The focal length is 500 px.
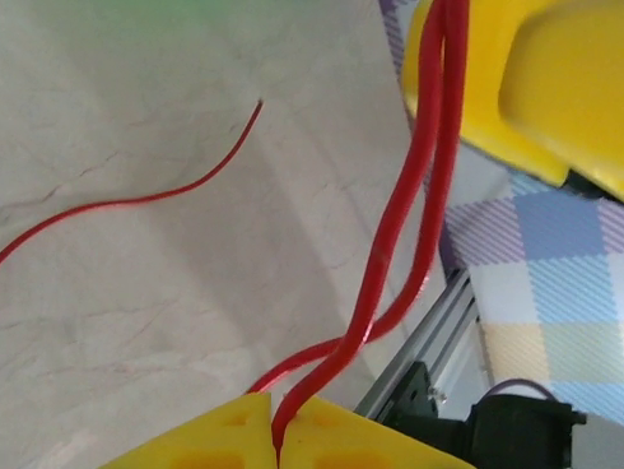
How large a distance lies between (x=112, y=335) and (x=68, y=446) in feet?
0.172

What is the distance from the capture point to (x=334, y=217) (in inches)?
16.80

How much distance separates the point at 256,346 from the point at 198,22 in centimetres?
21.2

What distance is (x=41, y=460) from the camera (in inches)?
8.01

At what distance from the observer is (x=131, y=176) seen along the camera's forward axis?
0.259m

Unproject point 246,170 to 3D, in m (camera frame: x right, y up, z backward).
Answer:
(-0.045, 0.044, -0.338)

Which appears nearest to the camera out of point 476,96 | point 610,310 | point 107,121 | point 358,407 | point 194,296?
point 476,96

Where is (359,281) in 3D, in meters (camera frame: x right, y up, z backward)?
(0.042, -0.041, -0.450)

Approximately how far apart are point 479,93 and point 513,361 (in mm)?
688

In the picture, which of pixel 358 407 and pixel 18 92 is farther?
pixel 358 407

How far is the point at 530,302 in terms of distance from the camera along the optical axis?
677mm

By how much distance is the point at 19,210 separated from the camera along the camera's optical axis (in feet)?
0.682

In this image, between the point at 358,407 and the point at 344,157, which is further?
the point at 344,157

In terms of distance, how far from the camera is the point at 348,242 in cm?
44.1

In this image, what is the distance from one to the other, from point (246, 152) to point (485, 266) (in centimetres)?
45.8

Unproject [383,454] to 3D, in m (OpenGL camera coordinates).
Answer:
(0.010, -0.031, -0.071)

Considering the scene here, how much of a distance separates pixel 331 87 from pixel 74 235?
0.943 ft

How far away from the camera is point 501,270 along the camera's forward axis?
2.234 feet

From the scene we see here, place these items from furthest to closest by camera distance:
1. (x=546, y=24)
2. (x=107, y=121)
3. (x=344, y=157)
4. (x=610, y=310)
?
(x=610, y=310) → (x=344, y=157) → (x=107, y=121) → (x=546, y=24)

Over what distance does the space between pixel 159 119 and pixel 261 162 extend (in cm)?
9.0

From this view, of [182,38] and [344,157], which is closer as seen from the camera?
[182,38]

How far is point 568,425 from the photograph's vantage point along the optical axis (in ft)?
1.214

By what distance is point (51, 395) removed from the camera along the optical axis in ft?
0.691
